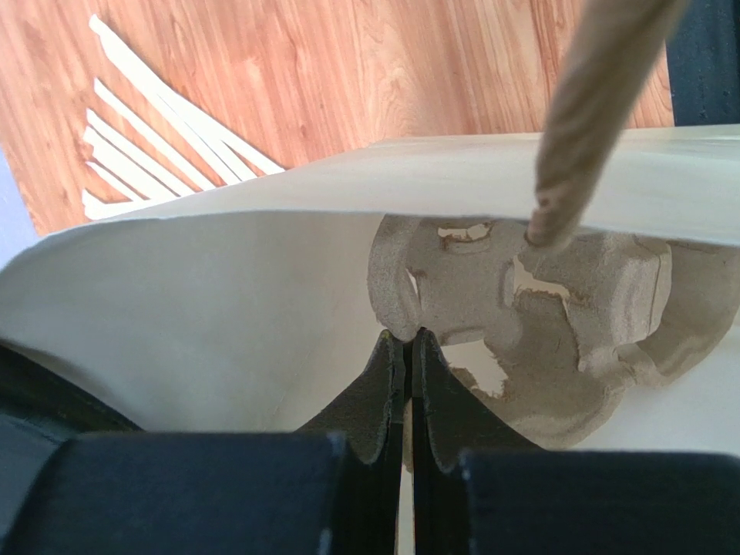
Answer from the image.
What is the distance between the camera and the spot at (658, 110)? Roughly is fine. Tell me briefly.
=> The depth is 28 cm.
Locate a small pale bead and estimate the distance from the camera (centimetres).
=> I'd need a view that shows the small pale bead, and this one doesn't.
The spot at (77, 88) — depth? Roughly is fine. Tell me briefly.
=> Depth: 53 cm.
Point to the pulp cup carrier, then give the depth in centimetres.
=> (561, 312), 16 cm
